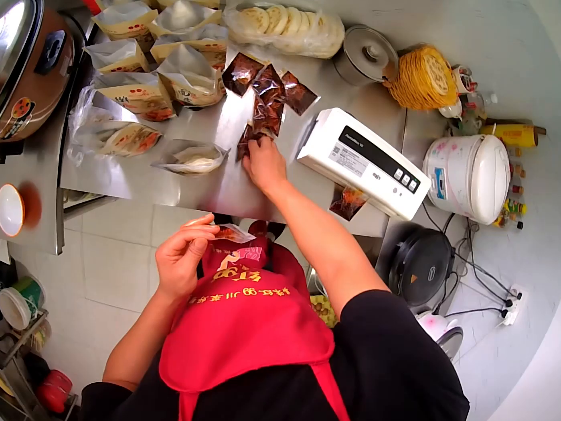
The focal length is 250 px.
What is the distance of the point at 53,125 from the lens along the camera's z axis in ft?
1.58

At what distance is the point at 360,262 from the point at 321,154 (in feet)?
0.98

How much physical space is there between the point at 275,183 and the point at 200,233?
0.22 meters

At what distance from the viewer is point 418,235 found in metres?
0.71

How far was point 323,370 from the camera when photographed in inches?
7.95

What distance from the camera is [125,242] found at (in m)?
1.24

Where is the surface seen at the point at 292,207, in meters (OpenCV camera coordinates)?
(0.022, -0.006, 0.467)

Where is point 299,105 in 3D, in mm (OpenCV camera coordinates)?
(52, -275, 602)

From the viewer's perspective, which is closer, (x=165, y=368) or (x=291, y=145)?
(x=165, y=368)

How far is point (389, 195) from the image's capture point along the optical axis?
0.63 m

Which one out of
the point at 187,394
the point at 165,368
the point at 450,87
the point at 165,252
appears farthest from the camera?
the point at 450,87

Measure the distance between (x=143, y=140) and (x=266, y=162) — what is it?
0.27 m

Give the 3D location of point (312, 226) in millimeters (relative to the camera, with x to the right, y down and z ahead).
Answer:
(56, 27, 428)

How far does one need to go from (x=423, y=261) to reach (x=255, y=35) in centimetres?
82.9

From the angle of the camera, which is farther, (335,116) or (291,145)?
(291,145)

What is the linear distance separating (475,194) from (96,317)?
2.29m

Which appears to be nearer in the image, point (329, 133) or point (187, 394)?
point (187, 394)

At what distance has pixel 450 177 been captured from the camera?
607 millimetres

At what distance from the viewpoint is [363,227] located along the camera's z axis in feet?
2.71

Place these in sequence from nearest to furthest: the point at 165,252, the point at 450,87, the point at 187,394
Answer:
the point at 187,394
the point at 165,252
the point at 450,87

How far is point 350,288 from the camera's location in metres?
0.32

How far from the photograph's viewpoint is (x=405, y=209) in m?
0.65

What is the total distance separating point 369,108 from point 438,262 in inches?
23.16
